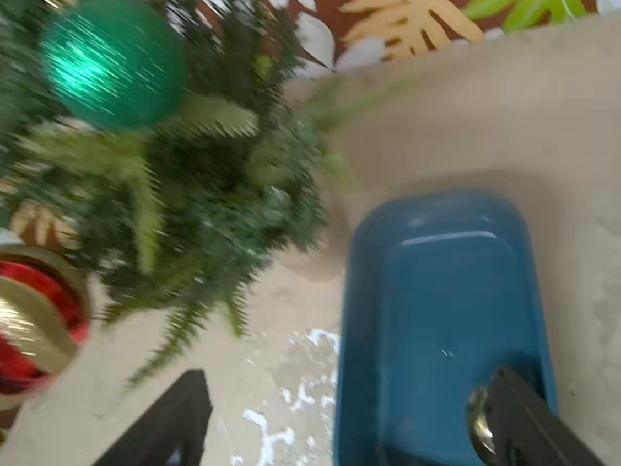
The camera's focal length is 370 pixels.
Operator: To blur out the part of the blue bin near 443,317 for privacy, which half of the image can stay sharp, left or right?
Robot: left
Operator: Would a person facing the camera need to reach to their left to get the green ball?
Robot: no
